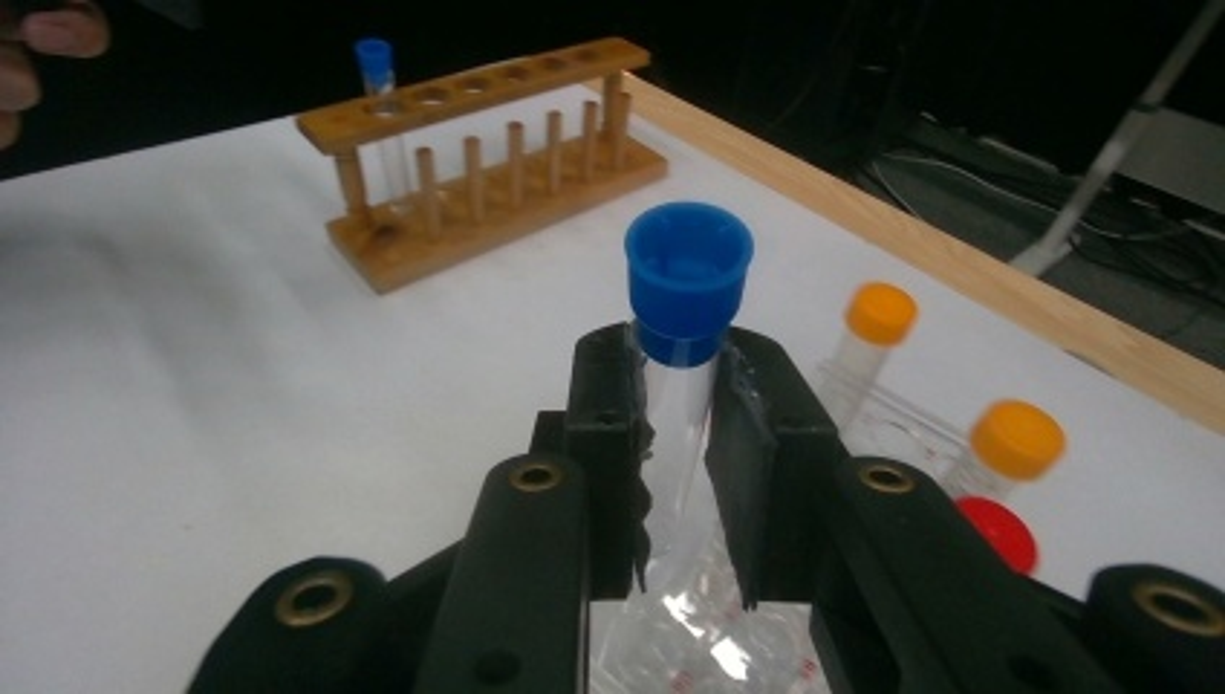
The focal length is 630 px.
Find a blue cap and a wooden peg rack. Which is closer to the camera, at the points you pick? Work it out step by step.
Blue cap: at (686, 238), depth ≈ 7.0 cm
Wooden peg rack: at (469, 212), depth ≈ 39.2 cm
Compare the depths: 7.0 < 39.2
Closer: blue cap
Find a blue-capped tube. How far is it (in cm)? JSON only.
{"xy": [371, 50], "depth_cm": 32.5}
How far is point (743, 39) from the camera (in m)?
1.454
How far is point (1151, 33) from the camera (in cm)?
160.3
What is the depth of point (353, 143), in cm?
33.6
